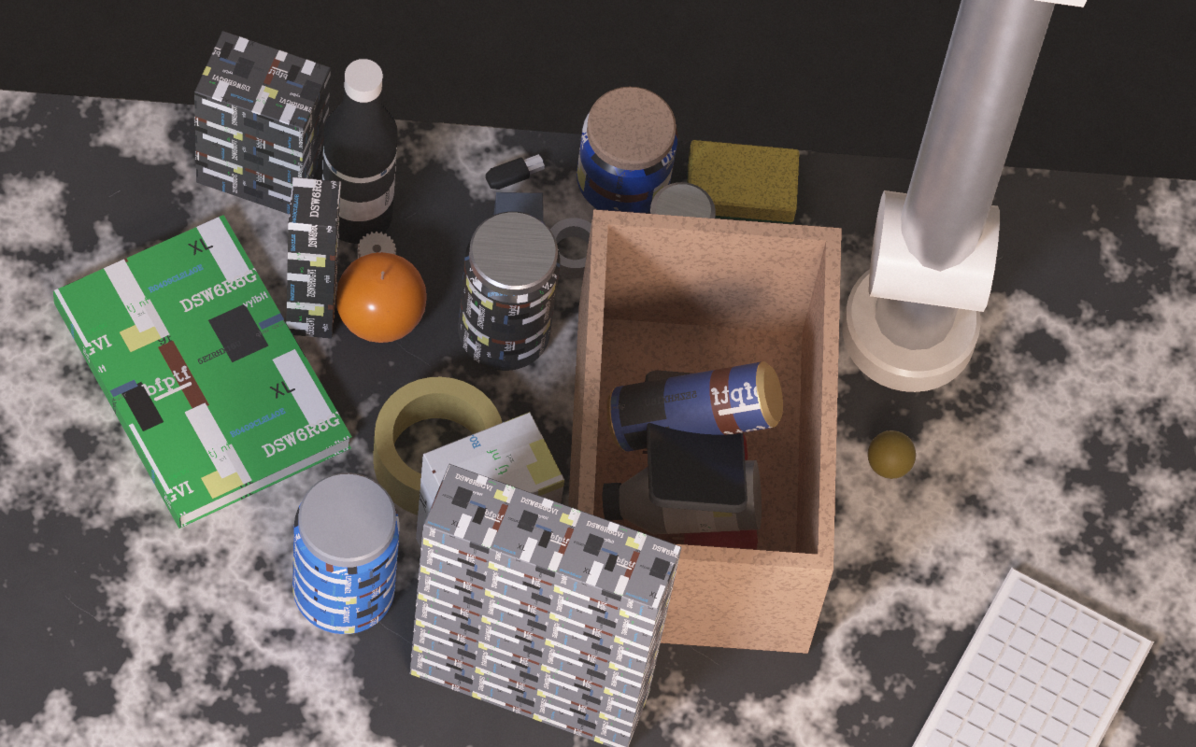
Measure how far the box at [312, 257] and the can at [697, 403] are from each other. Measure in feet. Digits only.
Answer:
1.1
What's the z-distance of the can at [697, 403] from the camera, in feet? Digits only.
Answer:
11.3
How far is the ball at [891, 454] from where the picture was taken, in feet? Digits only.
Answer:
11.6
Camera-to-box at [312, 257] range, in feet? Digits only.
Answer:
11.4
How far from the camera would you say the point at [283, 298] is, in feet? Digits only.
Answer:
11.8
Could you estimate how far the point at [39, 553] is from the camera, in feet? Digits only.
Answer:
11.4
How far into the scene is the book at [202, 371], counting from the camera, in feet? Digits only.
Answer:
11.6
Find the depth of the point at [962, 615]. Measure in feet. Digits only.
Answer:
11.6
